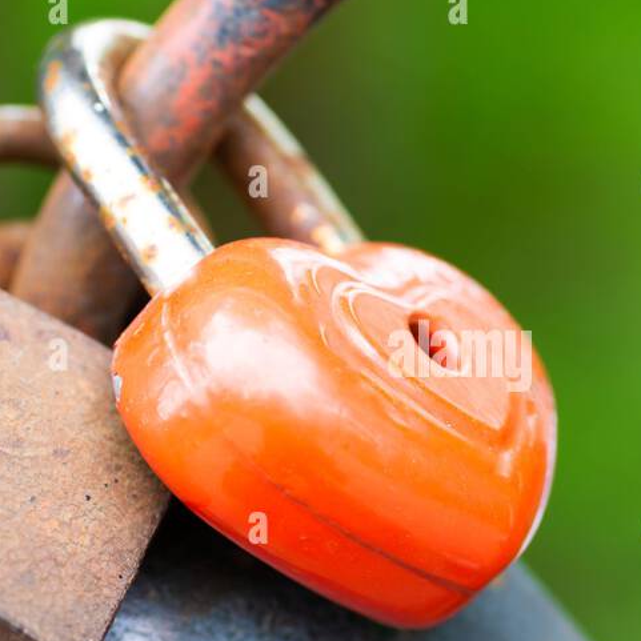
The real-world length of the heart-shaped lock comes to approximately 6.6 centimetres.
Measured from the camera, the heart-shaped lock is 23.6 centimetres away.
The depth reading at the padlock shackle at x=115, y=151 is 25.3 centimetres.
